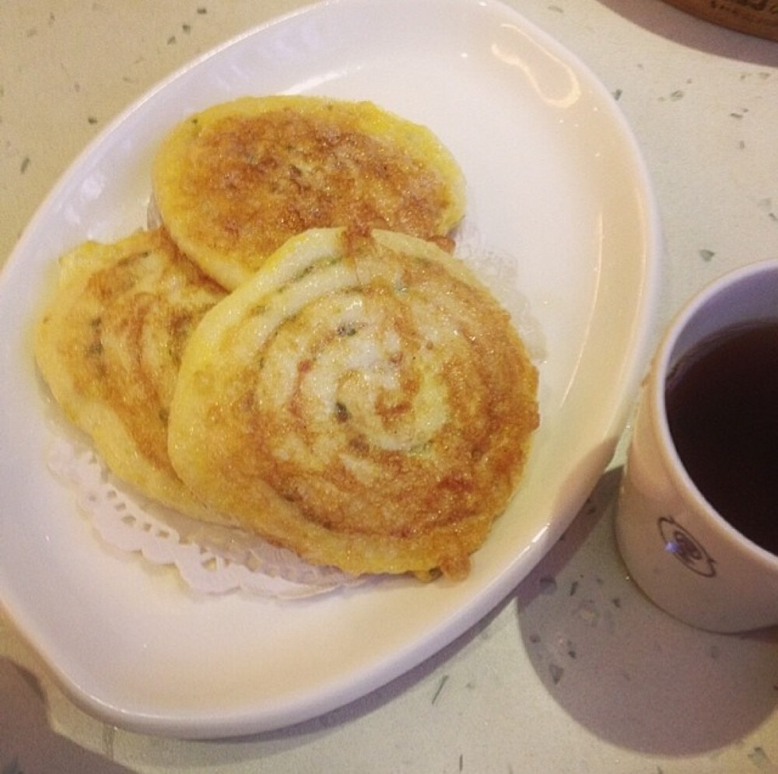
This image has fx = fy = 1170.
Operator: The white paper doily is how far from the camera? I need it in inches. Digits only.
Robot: 12.7
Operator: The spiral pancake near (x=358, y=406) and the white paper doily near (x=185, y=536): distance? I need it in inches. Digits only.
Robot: 2.3
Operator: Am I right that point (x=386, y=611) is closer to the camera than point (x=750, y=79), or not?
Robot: yes
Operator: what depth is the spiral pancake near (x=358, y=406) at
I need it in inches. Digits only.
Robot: 12.5
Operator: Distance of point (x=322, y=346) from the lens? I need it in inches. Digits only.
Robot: 12.7
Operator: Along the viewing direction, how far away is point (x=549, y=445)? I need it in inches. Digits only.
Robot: 12.7
